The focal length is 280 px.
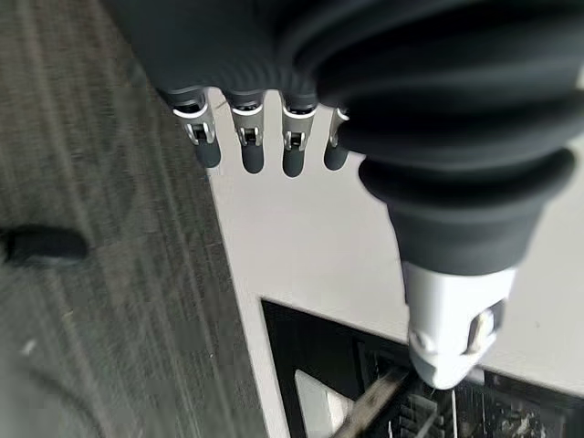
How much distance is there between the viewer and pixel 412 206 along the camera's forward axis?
0.059 metres

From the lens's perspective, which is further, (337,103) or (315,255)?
(315,255)

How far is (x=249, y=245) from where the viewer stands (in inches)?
23.63

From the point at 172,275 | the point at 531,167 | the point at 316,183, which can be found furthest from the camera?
the point at 172,275

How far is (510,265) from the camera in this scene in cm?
6.3

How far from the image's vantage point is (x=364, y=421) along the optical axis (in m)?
0.319

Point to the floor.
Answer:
[99,274]

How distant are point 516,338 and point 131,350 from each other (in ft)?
2.054

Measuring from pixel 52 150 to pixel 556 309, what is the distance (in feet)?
2.307

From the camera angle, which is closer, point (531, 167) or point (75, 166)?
point (531, 167)

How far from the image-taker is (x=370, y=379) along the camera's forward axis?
1.368 feet

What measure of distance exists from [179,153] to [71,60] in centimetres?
22.4

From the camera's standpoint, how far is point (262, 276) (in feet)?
1.936

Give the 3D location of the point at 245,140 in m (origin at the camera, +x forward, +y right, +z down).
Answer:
(0.198, -0.036, -0.065)

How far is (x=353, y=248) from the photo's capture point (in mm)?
387

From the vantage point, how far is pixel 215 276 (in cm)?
67.0

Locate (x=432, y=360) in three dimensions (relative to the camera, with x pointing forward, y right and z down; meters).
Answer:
(0.082, 0.040, 0.037)

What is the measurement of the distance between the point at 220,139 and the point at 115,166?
0.203 meters
